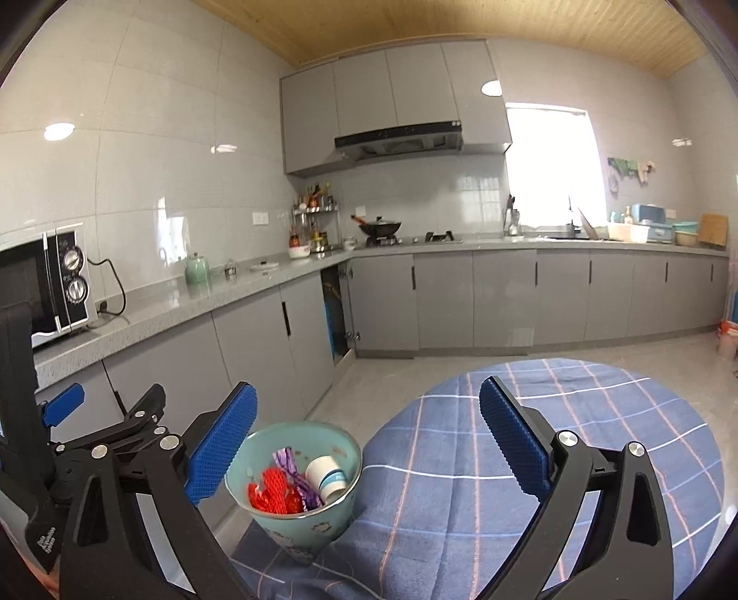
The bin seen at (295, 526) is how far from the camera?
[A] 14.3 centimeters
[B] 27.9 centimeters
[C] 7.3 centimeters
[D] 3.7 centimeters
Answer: B
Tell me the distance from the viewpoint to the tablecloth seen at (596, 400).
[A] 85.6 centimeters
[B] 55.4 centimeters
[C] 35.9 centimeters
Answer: C
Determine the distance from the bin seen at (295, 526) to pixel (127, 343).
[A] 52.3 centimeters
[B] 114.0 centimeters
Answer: A
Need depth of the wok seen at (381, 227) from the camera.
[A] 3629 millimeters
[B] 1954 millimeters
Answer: B
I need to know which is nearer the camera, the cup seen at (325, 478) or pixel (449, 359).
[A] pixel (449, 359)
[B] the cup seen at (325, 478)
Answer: B
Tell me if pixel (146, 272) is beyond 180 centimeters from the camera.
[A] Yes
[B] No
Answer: B
